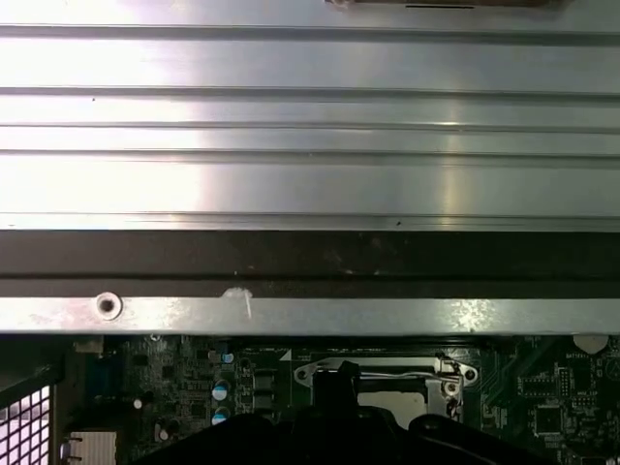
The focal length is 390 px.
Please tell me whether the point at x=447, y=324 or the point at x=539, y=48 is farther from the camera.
The point at x=539, y=48.
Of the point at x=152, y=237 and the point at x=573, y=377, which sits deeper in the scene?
The point at x=573, y=377.
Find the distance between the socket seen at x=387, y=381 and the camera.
21.1 centimeters.
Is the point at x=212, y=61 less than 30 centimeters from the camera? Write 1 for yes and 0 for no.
1
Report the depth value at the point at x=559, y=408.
21.7 centimeters.
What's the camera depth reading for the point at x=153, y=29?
23.5 centimeters.
